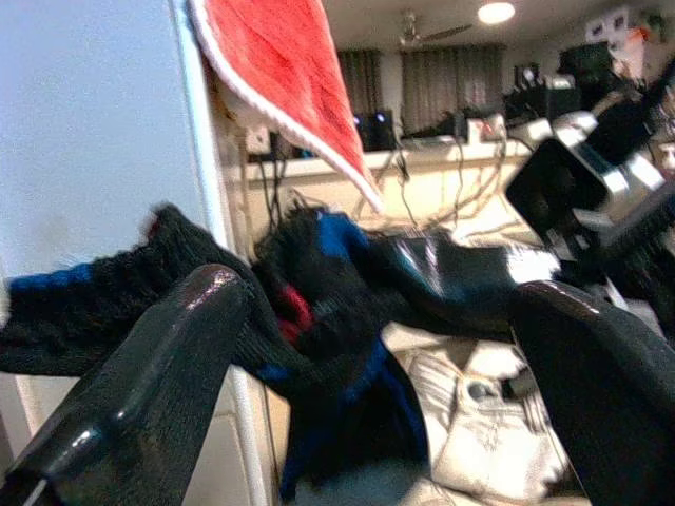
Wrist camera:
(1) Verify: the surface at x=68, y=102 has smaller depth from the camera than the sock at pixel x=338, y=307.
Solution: no
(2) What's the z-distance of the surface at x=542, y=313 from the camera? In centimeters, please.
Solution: About 9.0 centimeters from the camera.
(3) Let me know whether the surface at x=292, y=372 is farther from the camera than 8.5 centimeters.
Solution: yes
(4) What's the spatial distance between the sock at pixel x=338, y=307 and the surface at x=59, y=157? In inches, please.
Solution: Looks like 8.9 inches.
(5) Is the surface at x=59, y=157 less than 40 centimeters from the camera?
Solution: yes
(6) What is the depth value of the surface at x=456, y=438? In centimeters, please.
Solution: About 36.5 centimeters from the camera.
